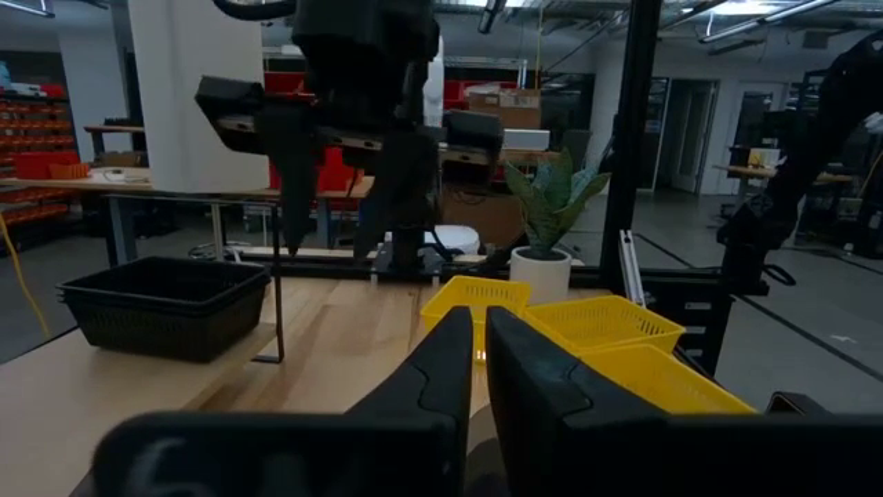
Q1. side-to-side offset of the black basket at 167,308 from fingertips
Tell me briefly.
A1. 25 centimeters left, roughly.

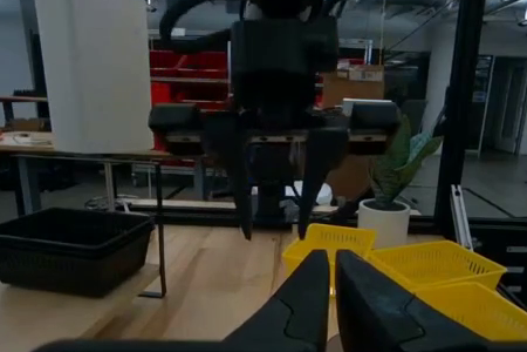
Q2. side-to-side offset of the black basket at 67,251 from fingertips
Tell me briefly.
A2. 25 centimeters left, roughly.

